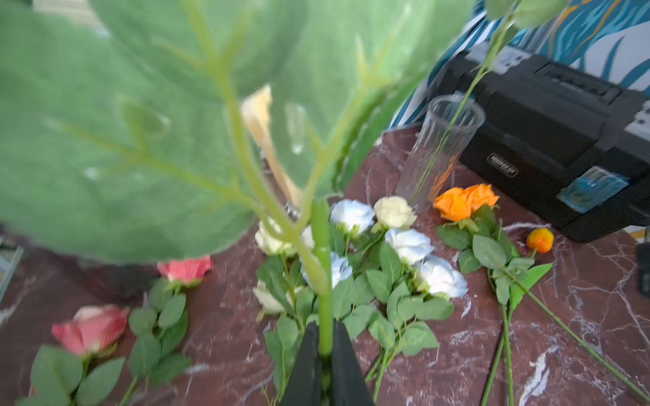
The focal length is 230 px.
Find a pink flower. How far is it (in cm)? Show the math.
Location: (95, 327)
Edges: (81, 307), (106, 347)
Apparent size = √((106 − 81)² + (347 − 307)²) = 47 px
Actual size ≈ 6.3 cm
Distance from the camera = focal length × actual size / apparent size = 230 × 6.3 / 47 = 30.8 cm
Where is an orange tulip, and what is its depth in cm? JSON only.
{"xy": [452, 205], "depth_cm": 42.5}
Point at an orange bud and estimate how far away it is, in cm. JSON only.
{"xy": [540, 239], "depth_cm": 41.5}
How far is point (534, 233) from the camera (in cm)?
42.7
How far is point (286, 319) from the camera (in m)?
0.293
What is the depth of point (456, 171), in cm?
54.4
